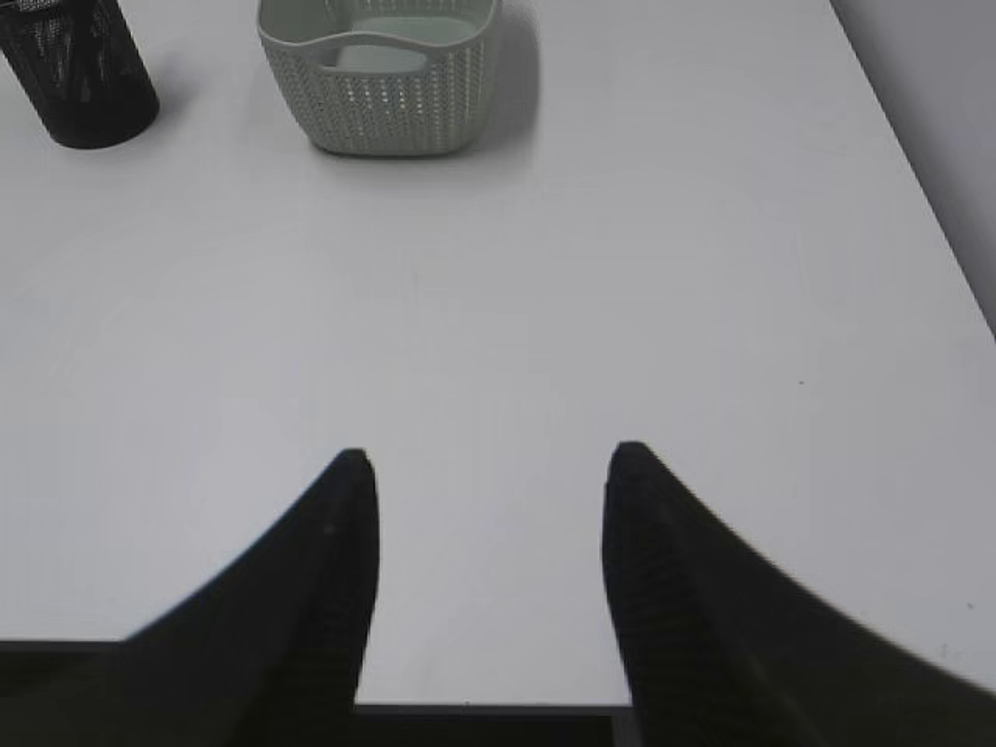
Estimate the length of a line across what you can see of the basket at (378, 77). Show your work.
Real span ≈ 13.3 cm
Opposite edges: (276, 77), (492, 77)
Span in the image = 492 − 276 = 216 px
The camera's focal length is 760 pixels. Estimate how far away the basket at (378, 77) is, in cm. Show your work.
Depth = focal length × real span / span in the image = 760 × 13.3 / 216 = 46.8 cm
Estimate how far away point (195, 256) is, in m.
0.459
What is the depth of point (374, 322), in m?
0.421
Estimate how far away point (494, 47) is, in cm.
47.7
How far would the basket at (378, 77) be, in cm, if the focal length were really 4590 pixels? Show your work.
Depth = focal length × real span / span in the image = 4590 × 13.3 / 216 = 282.6 cm
